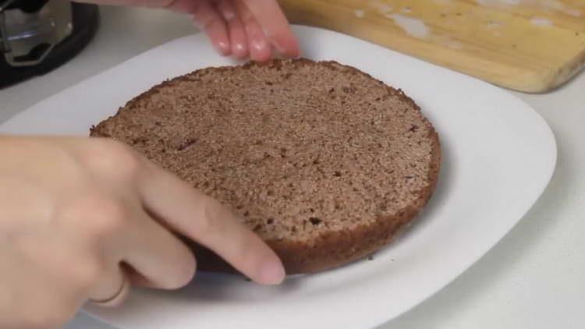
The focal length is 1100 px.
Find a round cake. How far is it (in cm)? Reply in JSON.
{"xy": [292, 153], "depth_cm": 60.1}
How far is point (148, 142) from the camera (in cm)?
61.6
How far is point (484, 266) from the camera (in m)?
0.575
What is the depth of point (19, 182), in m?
0.461
